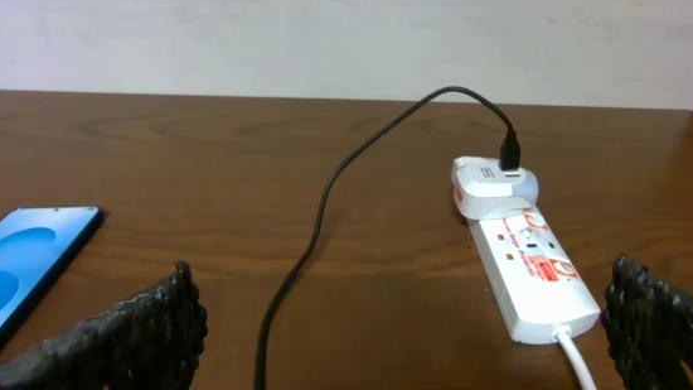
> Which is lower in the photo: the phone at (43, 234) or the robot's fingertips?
In the photo, the robot's fingertips appear lower than the phone at (43, 234).
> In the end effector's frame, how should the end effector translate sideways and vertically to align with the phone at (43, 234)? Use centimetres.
It's 29.2cm to the left and 12.2cm down in the gripper's frame.
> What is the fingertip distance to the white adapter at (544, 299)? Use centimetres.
roughly 22.1cm
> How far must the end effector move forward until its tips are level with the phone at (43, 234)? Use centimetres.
Looks like 20.4cm.
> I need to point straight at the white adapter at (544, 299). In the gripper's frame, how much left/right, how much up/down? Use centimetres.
Shift 10.1cm to the right and 13.3cm down.
